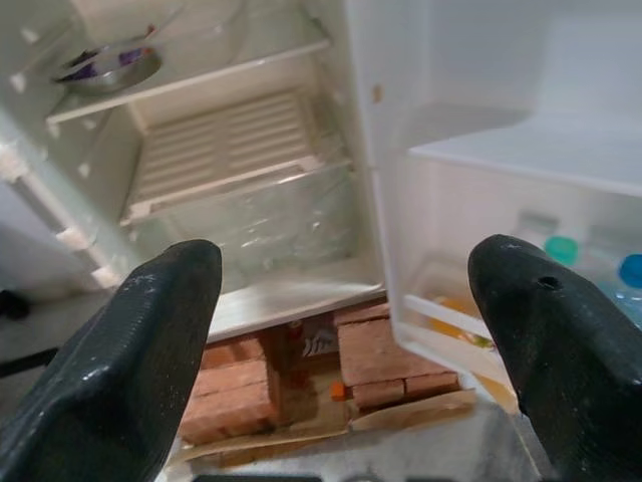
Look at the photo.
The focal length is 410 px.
Depth estimate for the metal bowl located at 105,68, please. A rough figure will do.
around 547 millimetres
Tell which is farther away: the point at 568,458 or the point at 339,317.
the point at 339,317
camera to the point at 547,123 distance pls
A rough figure will do.
around 341 millimetres
which is nearer, the point at 529,287 or the point at 146,130
the point at 529,287
